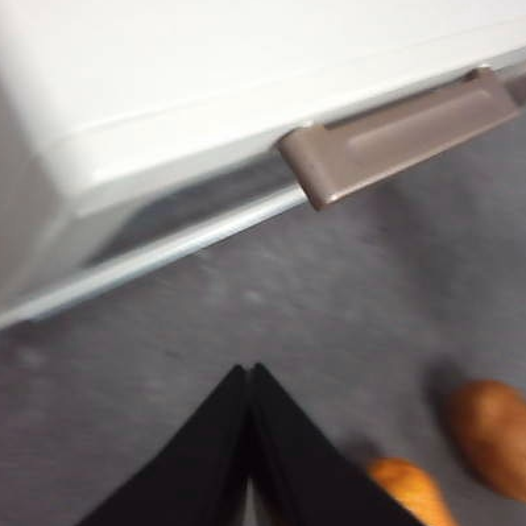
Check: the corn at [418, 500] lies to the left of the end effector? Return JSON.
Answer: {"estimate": false}
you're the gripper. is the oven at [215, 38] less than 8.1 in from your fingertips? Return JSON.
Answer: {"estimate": true}
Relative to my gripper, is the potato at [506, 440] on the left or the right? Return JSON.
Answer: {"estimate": "right"}
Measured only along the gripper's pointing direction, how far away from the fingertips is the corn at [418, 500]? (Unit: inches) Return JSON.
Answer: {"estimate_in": 6.8}
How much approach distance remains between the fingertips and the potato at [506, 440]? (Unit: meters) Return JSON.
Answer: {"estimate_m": 0.223}
